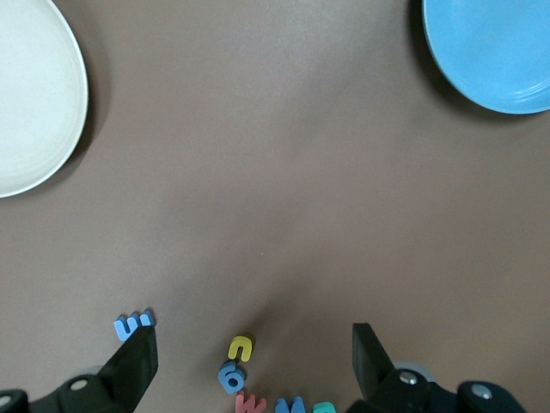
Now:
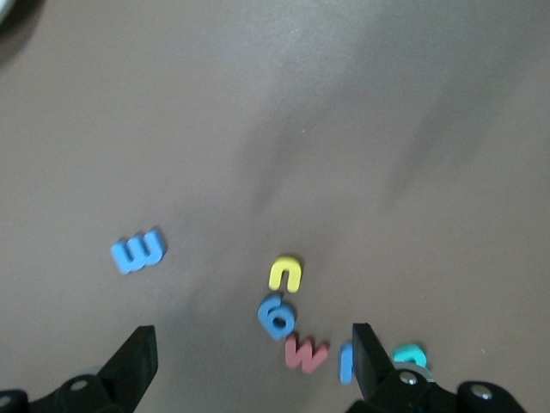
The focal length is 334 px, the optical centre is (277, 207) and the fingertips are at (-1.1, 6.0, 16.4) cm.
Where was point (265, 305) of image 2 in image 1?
[224, 369]
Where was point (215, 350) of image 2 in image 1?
[183, 398]
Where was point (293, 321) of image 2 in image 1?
[243, 381]
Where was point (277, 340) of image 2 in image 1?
[230, 393]
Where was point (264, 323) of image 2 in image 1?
[222, 381]
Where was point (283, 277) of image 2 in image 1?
[239, 351]
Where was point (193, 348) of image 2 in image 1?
[167, 395]
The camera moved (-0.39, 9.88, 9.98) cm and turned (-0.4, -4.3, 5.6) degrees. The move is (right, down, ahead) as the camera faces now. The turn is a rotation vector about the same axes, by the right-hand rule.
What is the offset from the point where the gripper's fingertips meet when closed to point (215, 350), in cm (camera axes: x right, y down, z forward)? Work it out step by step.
In image 1: (183, 398)
Lens distortion: small
With the camera's turn undone = (183, 398) rotated by (0.4, 4.3, -5.6) degrees = (228, 399)
Shift in y = 399 - 350 = 49 px
Pixels from centre = 399 - 207 = 192 px
Depth = (focal length * move down - pixels from centre * move ahead) / shift = (334 * 9.88 - 192 * 9.98) / 49 = (3299.92 - 1916.16) / 49 = 1383.76 / 49 = 28.2 cm
Right of the camera = (x - centre x) * depth / focal length = (215 - 277) * 28.2 / 334 = -5.2 cm
Down from the camera = (y - centre y) * depth / focal length = (350 - 207) * 28.2 / 334 = 12.1 cm
From the fingertips = (right, down, depth) - fingertips = (-5.2, 12.1, 28.2) - (-1.1, 6.0, 16.4) = (-4.1, 6.1, 11.8) cm
Is that point where the fingertips would close? no
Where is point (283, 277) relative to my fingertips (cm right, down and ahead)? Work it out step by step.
In image 1: (239, 351)
Lens distortion: small
With the camera's turn undone = (239, 351) rotated by (0.4, 4.3, -5.6) degrees = (278, 349)
Shift in y = 349 - 277 = 72 px
Pixels from centre = 349 - 207 = 142 px
Depth = (focal length * move down - pixels from centre * move ahead) / shift = (334 * 9.88 - 142 * 9.98) / 72 = (3299.92 - 1417.16) / 72 = 1882.76 / 72 = 26.1 cm
Right of the camera = (x - centre x) * depth / focal length = (283 - 277) * 26.1 / 334 = 0.5 cm
Down from the camera = (y - centre y) * depth / focal length = (277 - 207) * 26.1 / 334 = 5.5 cm
From the fingertips = (right, down, depth) - fingertips = (0.5, 5.5, 26.1) - (-1.1, 6.0, 16.4) = (1.6, -0.5, 9.7) cm
Is that point where the fingertips would close? no
